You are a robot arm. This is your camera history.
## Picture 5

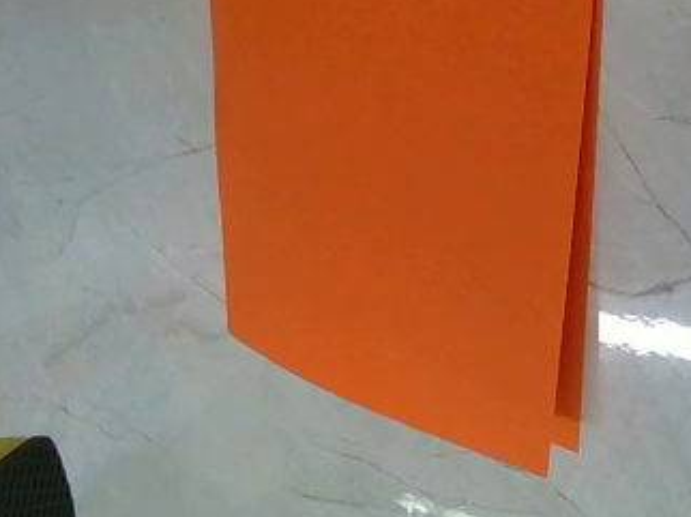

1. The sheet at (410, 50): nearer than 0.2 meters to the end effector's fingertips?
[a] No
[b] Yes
[b]
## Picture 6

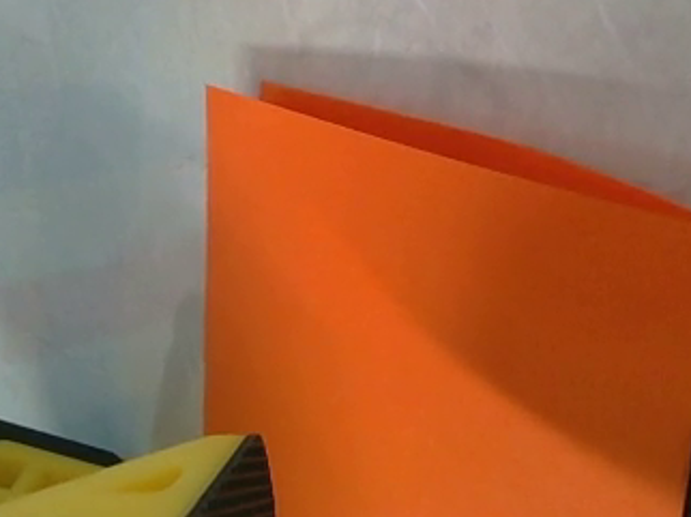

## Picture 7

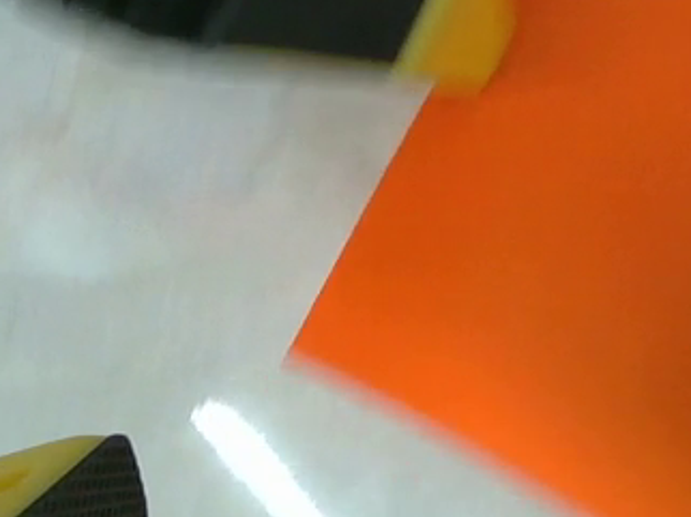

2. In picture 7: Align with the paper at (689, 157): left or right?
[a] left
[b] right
[b]
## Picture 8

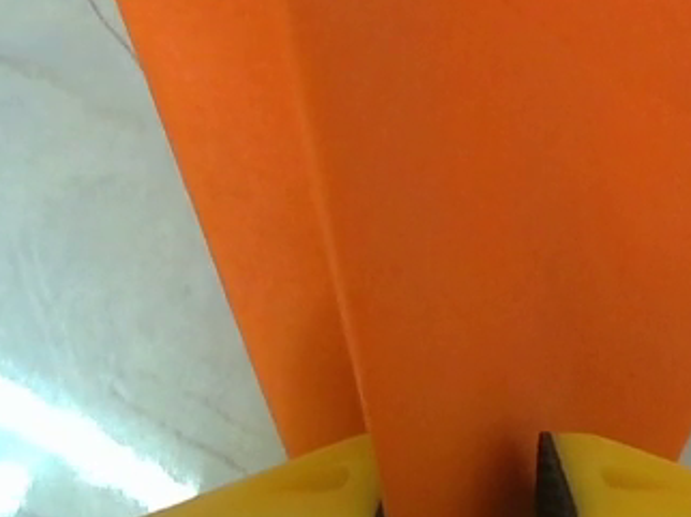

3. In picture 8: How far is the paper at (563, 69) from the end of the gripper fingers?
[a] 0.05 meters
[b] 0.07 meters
[a]
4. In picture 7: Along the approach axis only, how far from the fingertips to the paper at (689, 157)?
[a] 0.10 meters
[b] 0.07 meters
[a]
